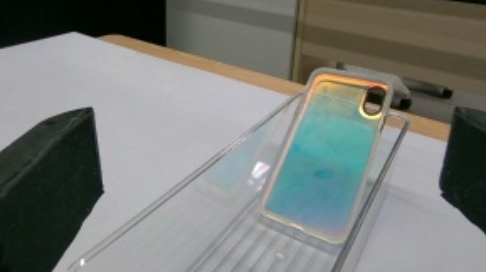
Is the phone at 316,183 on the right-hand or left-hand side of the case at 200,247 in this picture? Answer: Right
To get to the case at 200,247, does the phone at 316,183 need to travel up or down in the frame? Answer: Down
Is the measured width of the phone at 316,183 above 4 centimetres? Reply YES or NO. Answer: YES
